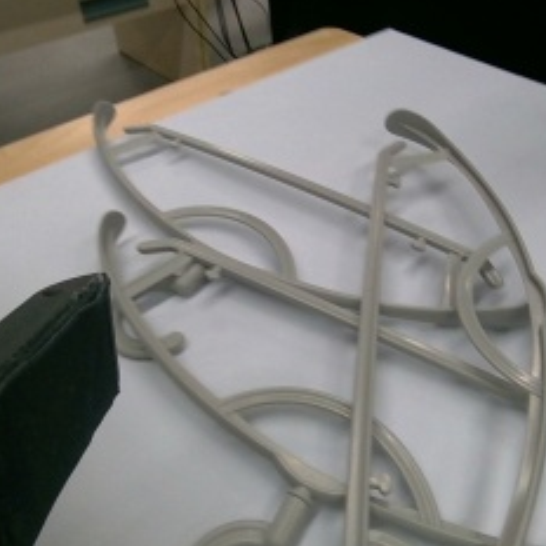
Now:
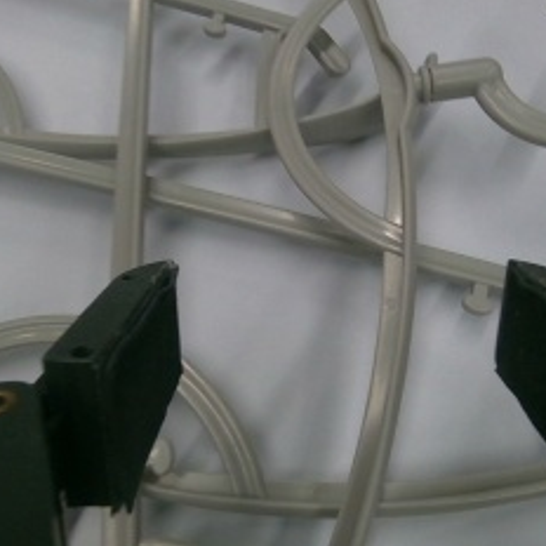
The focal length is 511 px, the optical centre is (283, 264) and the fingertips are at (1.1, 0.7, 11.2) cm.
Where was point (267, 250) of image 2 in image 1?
[443, 384]
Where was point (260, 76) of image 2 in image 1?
[447, 278]
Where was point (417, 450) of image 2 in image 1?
out of view
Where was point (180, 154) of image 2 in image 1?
[390, 314]
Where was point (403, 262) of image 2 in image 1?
[542, 401]
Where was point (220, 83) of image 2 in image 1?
[412, 277]
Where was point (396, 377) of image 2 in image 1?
[538, 468]
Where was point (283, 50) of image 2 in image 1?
[467, 266]
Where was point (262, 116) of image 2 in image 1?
[448, 301]
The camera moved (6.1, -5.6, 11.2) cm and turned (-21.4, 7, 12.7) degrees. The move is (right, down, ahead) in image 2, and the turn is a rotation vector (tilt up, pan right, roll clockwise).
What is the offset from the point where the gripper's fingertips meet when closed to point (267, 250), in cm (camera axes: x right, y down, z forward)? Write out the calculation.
In image 1: (443, 384)
Lens distortion: small
Corrected for the turn = (443, 384) rotated by (21.4, -7, -12.7) degrees = (376, 161)
Parallax in x = 376 - 267 = 109 px
Pixels from centre = 376 - 283 = 93 px
Depth = (focal length × move right - pixels from centre × move ahead) / parallax = (511 × 6.1 - 93 × 11.2) / 109 = (3117.1 - 1041.6) / 109 = 2075.5 / 109 = 19.0 cm
Right of the camera = (x - centre x) × depth / focal length = (267 - 283) × 19.0 / 511 = -0.6 cm
Down from the camera = (y - centre y) × depth / focal length = (250 - 264) × 19.0 / 511 = -0.5 cm
Offset = (right, down, depth) - fingertips = (-0.6, -0.5, 19.0) - (1.1, 0.7, 11.2) = (-1.7, -1.2, 7.8) cm
Between the fingers? no
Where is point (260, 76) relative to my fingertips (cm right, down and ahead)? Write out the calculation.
In image 1: (447, 278)
Lens distortion: small
Corrected for the turn = (447, 278) rotated by (21.4, -7, -12.7) degrees = (367, 52)
Parallax in x = 367 - 260 = 107 px
Pixels from centre = 367 - 283 = 84 px
Depth = (focal length × move right - pixels from centre × move ahead) / parallax = (511 × 6.1 - 84 × 11.2) / 107 = (3117.1 - 940.8) / 107 = 2176.3 / 107 = 20.3 cm
Right of the camera = (x - centre x) × depth / focal length = (260 - 283) × 20.3 / 511 = -0.9 cm
Down from the camera = (y - centre y) × depth / focal length = (76 - 264) × 20.3 / 511 = -7.5 cm
Offset = (right, down, depth) - fingertips = (-0.9, -7.5, 20.3) - (1.1, 0.7, 11.2) = (-2.0, -8.2, 9.1) cm
Between the fingers? no
